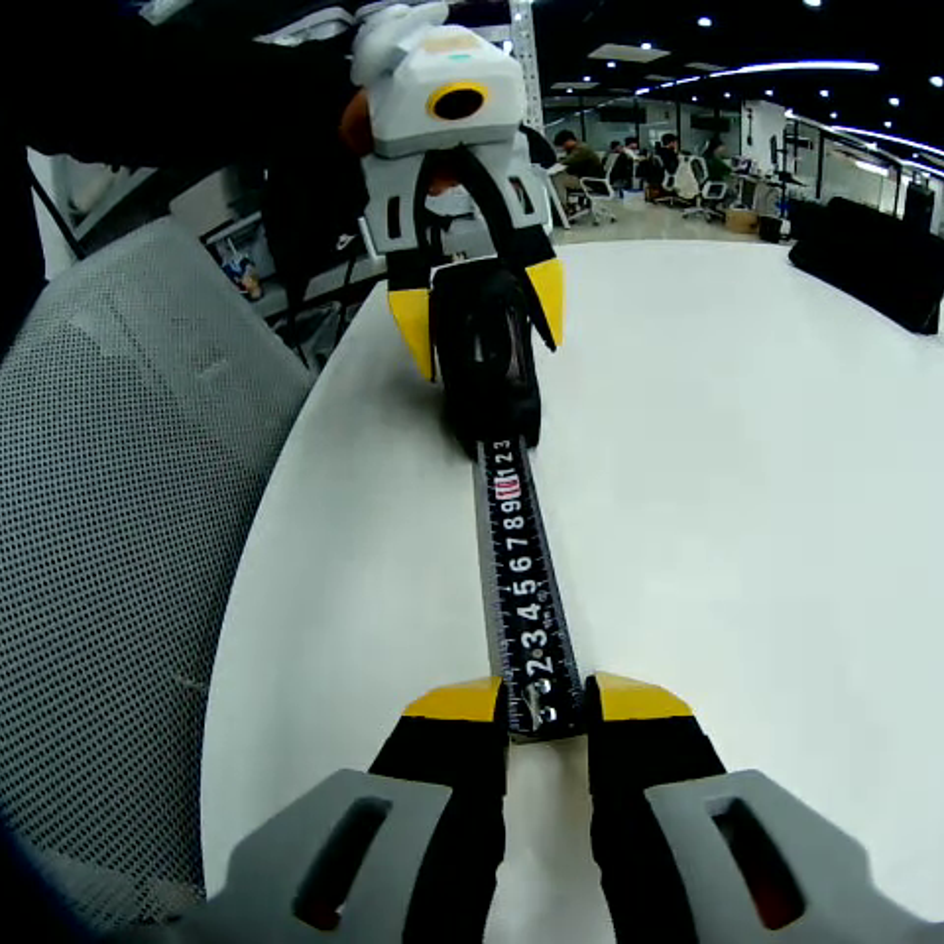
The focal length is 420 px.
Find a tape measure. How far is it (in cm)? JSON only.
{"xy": [530, 638], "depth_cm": 13.2}
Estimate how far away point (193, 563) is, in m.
0.171
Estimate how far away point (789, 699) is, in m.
0.108
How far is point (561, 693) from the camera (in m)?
0.117
